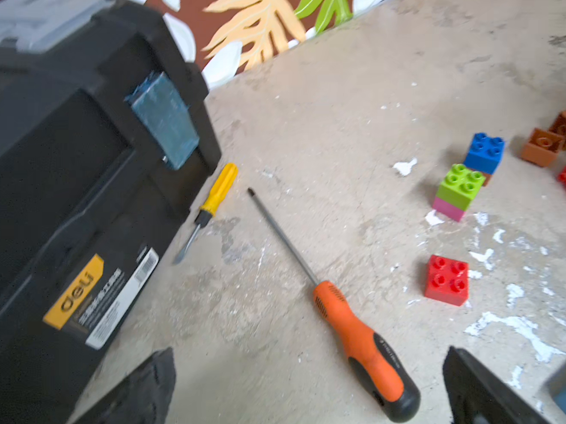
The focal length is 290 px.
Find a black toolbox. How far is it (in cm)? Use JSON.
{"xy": [48, 202], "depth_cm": 18.6}
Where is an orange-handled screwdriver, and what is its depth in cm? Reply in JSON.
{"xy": [376, 366], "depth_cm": 20.3}
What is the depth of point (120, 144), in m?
0.227
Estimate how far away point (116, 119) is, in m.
0.216
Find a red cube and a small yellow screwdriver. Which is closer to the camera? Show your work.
Red cube: at (448, 273), depth ~ 25.2 cm
Small yellow screwdriver: at (225, 179), depth ~ 34.4 cm
Compare the depths: 25.2 < 34.4
Closer to the camera: red cube
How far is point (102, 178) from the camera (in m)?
0.217
